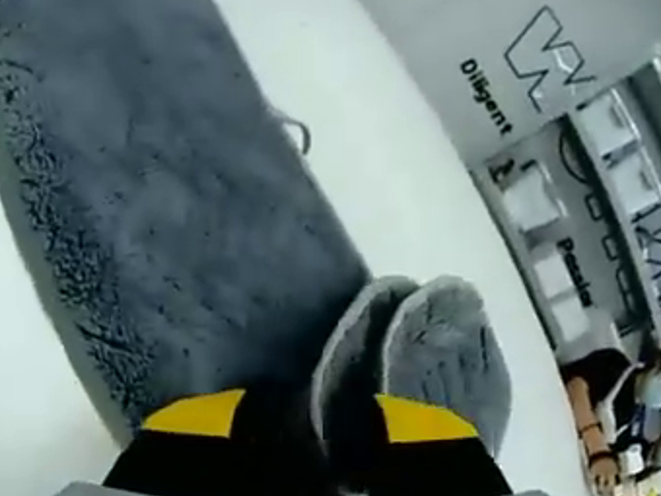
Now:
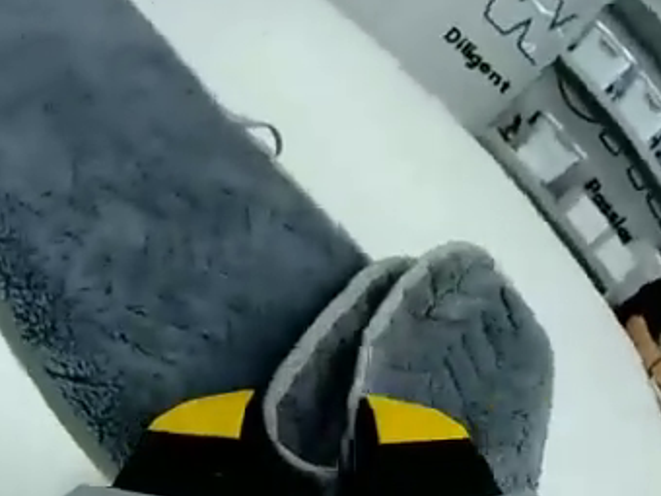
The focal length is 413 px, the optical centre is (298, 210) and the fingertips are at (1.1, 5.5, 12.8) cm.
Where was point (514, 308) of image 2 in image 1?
[488, 347]
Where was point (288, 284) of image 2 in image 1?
[304, 284]
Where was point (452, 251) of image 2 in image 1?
[449, 285]
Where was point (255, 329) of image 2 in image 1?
[271, 322]
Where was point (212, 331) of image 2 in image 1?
[235, 317]
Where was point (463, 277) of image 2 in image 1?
[456, 310]
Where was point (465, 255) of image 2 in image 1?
[460, 291]
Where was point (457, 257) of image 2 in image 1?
[453, 291]
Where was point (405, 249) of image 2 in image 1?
[405, 273]
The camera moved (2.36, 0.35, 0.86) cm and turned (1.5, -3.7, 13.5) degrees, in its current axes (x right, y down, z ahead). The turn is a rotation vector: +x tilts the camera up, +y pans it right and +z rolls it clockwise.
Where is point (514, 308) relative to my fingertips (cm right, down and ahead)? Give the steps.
Match in image 1: (488, 347)
Lens distortion: too large to triangulate
Estimated depth: about 18.4 cm
Right of the camera: about 10.8 cm
Down from the camera: about 4.9 cm
Offset = (right, down, depth) - fingertips = (10.8, 4.9, 18.4) - (1.1, 5.5, 12.8) = (9.7, -0.6, 5.6) cm
If I closed now, would that point be between the fingertips? no
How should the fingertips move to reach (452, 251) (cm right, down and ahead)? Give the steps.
Match in image 1: (449, 285)
Lens distortion: small
With the camera's turn undone = (449, 285) rotated by (-1.5, 3.7, -13.5) degrees = (496, 257)
Parallax in x = 496 - 452 = 44 px
Pixels from centre = 496 - 298 = 198 px
Depth = (focal length * move right - pixels from centre * move ahead) / parallax = (413 * 2.36 - 198 * 0.86) / 44 = (974.68 - 170.28) / 44 = 804.4 / 44 = 18.3 cm
Right of the camera: about 7.1 cm
Down from the camera: about 1.9 cm
Offset = (right, down, depth) - fingertips = (7.1, 1.9, 18.3) - (1.1, 5.5, 12.8) = (6.0, -3.6, 5.5) cm
If I closed now, would that point be between the fingertips? no
